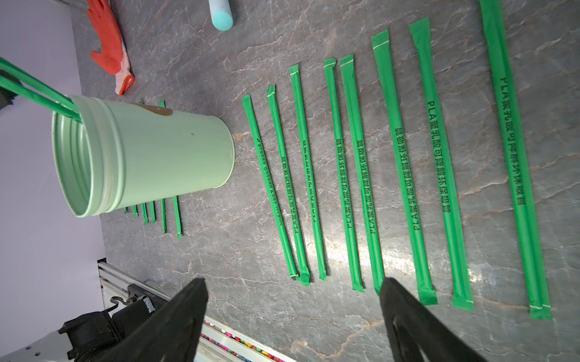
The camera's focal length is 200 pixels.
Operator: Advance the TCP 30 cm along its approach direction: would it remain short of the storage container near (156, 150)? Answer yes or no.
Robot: No
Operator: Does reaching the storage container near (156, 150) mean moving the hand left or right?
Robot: The answer is left.
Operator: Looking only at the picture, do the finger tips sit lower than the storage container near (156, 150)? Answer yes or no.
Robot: Yes.
